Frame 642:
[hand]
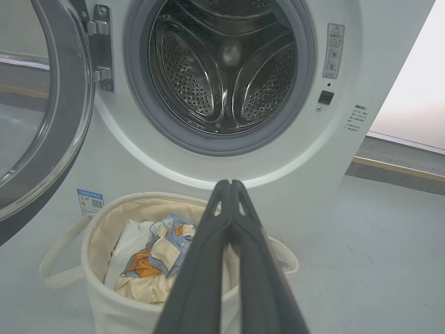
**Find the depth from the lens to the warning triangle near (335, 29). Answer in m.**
0.335 meters.

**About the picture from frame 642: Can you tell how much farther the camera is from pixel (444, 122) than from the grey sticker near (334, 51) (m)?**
0.886 meters.

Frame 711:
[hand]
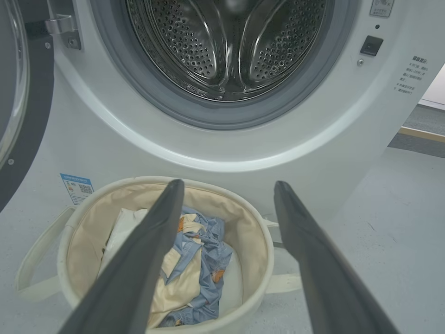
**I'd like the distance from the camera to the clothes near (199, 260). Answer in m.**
0.337 meters.

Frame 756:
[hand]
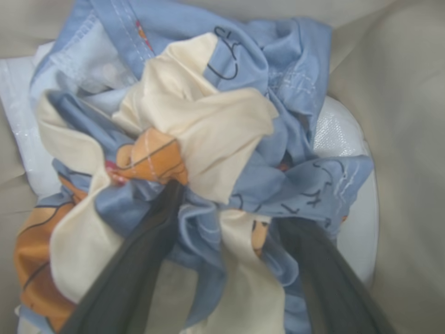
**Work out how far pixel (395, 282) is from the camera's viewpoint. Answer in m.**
0.229 meters.

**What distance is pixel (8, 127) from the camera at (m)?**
0.166 meters.

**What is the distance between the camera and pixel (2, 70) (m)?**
0.141 meters.

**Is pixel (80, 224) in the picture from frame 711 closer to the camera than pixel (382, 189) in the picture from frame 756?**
No.

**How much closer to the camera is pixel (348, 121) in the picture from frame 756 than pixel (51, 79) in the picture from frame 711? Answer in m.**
0.065 meters.

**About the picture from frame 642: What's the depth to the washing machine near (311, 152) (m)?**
0.439 meters.

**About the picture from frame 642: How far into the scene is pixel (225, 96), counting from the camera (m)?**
0.757 meters.

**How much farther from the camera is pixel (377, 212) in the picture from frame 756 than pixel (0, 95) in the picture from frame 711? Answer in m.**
0.049 meters.

